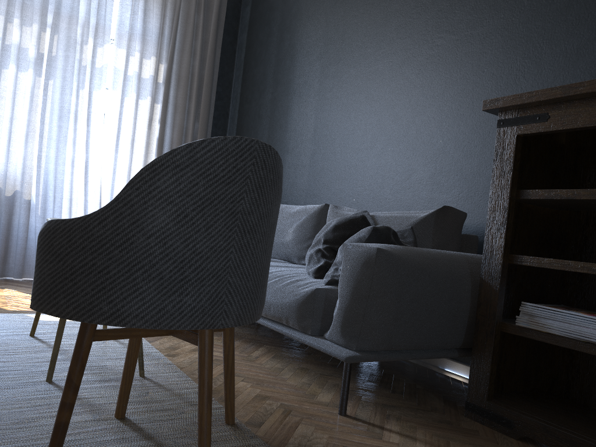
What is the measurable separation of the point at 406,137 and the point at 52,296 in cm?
222

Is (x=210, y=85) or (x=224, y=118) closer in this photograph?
(x=210, y=85)

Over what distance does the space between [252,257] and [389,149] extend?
6.37ft

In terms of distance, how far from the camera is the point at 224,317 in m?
1.24

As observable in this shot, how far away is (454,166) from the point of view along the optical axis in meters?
2.60

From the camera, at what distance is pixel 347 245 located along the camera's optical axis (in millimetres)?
1846

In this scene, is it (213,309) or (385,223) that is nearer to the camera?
(213,309)

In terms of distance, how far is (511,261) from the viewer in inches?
72.2

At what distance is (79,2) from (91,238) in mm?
3739

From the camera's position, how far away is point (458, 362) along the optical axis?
2.46 metres

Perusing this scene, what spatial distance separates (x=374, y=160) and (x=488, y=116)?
0.82 metres

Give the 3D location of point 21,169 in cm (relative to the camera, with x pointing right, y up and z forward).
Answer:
(-215, 49, 401)

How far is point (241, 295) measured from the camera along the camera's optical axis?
1.28m

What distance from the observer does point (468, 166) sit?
2.53 meters

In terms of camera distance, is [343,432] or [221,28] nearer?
[343,432]

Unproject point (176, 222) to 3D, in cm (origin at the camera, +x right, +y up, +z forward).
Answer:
(-27, 2, 114)

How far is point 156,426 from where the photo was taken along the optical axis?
1.49m

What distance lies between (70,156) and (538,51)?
3463 millimetres

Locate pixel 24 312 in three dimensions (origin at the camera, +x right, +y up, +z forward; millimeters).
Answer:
(-1497, -443, 2822)

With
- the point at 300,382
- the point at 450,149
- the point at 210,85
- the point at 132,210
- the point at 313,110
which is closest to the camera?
the point at 132,210

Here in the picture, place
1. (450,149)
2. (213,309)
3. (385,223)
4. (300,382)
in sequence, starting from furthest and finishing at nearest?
1. (450,149)
2. (385,223)
3. (300,382)
4. (213,309)

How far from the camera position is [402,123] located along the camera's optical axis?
2.96 meters

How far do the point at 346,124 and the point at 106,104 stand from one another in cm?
245
